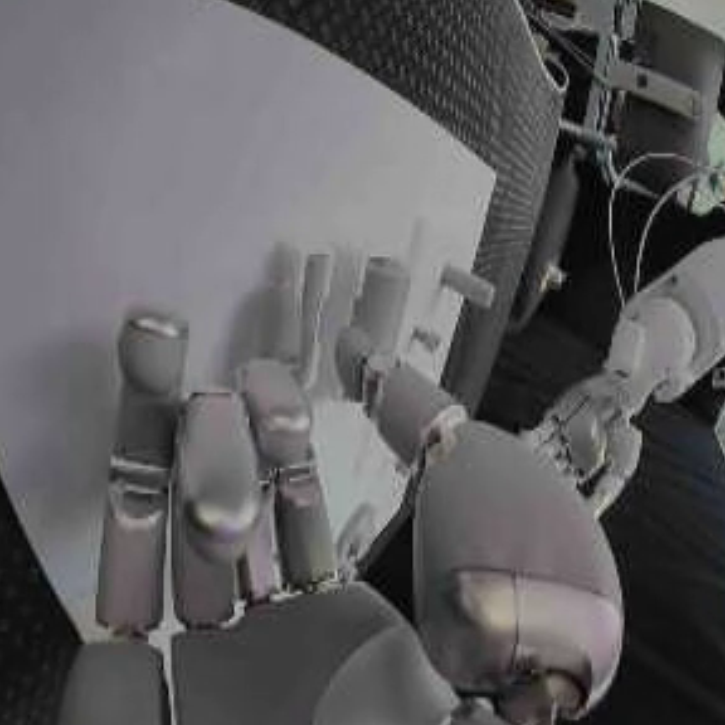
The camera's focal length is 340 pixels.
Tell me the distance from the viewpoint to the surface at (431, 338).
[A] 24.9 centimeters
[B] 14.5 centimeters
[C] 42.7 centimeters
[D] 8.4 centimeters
A
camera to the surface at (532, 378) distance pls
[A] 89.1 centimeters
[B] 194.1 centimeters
B
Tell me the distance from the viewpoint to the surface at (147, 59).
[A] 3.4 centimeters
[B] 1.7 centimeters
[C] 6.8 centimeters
C
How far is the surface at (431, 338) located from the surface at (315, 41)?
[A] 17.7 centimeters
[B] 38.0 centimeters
A
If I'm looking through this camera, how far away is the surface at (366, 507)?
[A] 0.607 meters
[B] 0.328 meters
B
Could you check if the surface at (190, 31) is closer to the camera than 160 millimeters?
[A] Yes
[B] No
A
